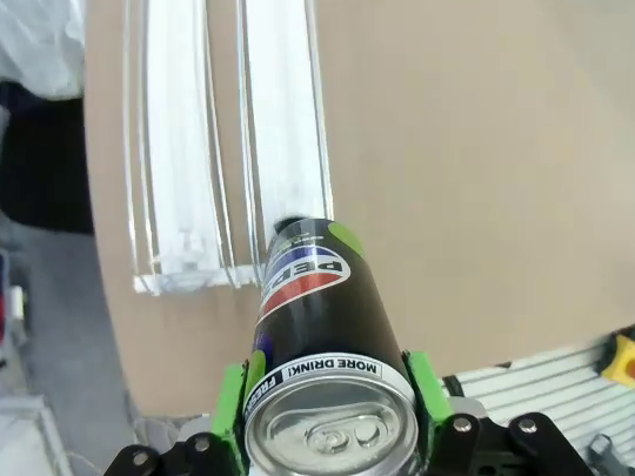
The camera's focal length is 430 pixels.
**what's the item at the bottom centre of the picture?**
a Pepsi can

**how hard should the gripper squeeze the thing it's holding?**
Use a light, steady grip so the thin metal wall doesn't dent.

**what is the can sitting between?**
the green gripper fingers

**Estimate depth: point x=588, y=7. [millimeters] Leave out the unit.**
457

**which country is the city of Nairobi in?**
Nairobi is in Kenya.

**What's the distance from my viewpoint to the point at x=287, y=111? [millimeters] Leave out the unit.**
443

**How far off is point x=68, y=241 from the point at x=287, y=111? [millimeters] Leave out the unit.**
1220

